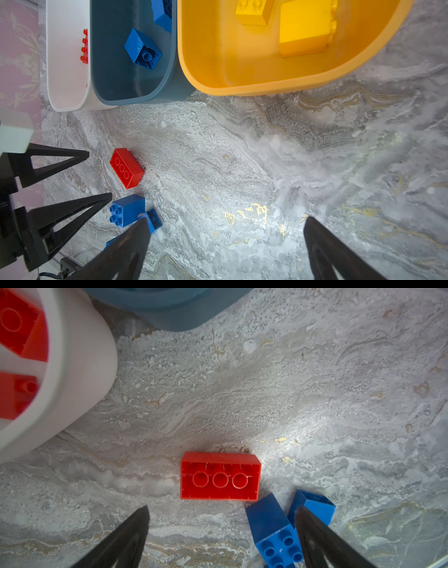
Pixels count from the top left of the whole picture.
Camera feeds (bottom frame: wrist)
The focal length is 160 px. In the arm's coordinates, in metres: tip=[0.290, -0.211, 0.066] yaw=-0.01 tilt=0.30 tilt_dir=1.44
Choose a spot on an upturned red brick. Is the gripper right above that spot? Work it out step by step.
Upturned red brick: pixel (220, 479)
Spot straight below the gripper: (218, 484)
Gap right in the picture ≈ 0.001 m
Gap up in the picture ≈ 0.003 m
Picture right, in the arm's axes = (cos(yaw), sin(yaw)) = (cos(-0.01), sin(-0.01)) = (1.000, -0.010)
Picture up, in the arm's axes = (-sin(yaw), cos(yaw)) = (0.010, 1.000)
Move = gap right * picture right + gap up * picture up = 0.001 * (1.000, -0.010) + 0.003 * (0.010, 1.000) = (0.001, 0.003) m
Target = tip + move = (0.290, -0.211) + (0.001, 0.003) = (0.291, -0.208) m
Distance to move = sqrt(0.001^2 + 0.003^2) = 0.003 m
Lined up (within 0.02 m)? 0.003 < 0.02, so yes
